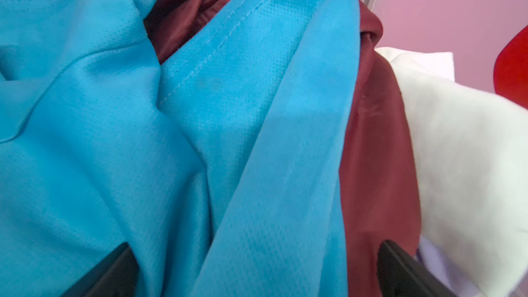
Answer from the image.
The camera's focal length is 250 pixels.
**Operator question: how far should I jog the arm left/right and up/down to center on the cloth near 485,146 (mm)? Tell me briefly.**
Adjust 94 mm to the right and 32 mm up.

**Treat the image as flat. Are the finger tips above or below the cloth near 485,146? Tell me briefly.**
In the image, the finger tips are below the cloth near 485,146.

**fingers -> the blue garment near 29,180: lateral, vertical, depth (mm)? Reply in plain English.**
78 mm to the left, 30 mm up and 7 mm forward, gripper frame.

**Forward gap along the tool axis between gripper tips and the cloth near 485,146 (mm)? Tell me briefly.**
Estimated 22 mm.

